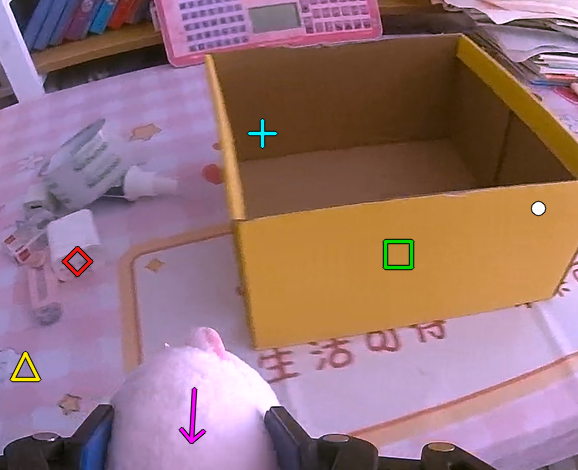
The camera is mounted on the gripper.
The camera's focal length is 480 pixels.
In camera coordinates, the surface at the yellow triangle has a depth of 30.9 cm.
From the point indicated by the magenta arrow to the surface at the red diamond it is 29.7 cm.
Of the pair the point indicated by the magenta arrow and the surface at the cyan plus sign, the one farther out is the surface at the cyan plus sign.
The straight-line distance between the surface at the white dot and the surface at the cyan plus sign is 26.4 cm.
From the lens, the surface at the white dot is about 26.2 cm away.
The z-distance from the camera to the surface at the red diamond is 36.1 cm.
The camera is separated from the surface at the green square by 26.9 cm.
